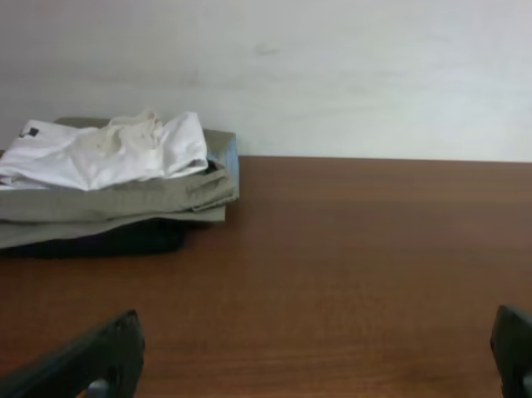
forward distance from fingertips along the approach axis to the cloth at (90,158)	32.0 cm
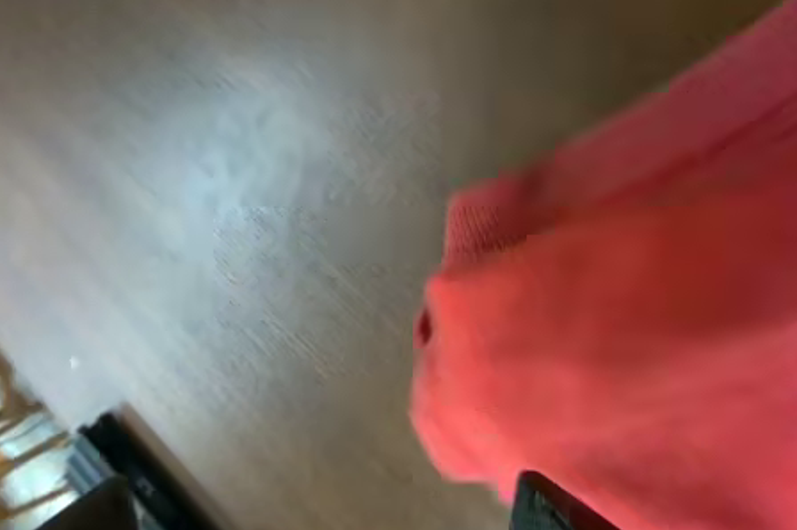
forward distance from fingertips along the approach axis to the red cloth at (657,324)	4.9 cm
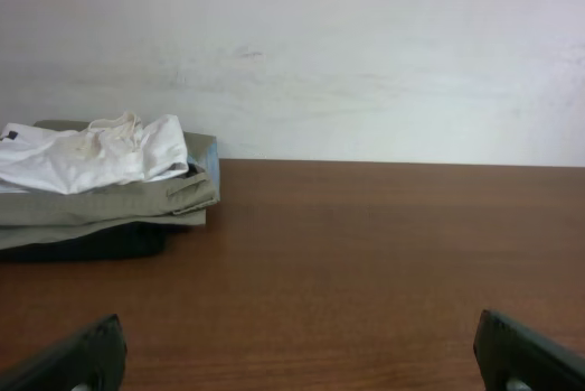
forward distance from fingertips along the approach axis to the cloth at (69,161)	31.9 cm
